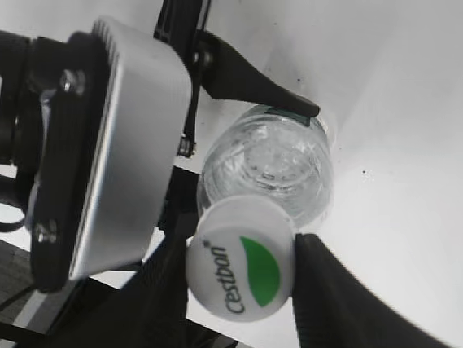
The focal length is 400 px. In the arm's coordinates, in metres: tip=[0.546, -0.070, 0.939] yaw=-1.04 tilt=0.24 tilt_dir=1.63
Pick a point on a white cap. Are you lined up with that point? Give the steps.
White cap: at (240, 271)
Spot straight below the gripper: (242, 264)
Gap right in the image ~ 0.002 m
Gap up in the image ~ 0.006 m
Image right, in the arm's axes = (cos(yaw), sin(yaw)) = (cos(-1.04), sin(-1.04)) = (0.506, -0.862)
Image up, in the arm's axes = (-sin(yaw), cos(yaw)) = (0.862, 0.506)
Move = gap right * image right + gap up * image up = 0.002 * (0.506, -0.862) + 0.006 * (0.862, 0.506) = (0.006, 0.001) m
Target = tip + move = (0.546, -0.070) + (0.006, 0.001) = (0.552, -0.069) m
Distance to move = sqrt(0.006**2 + 0.001**2) = 0.006 m
Lined up (within 0.02 m)? 0.006 < 0.02, so yes
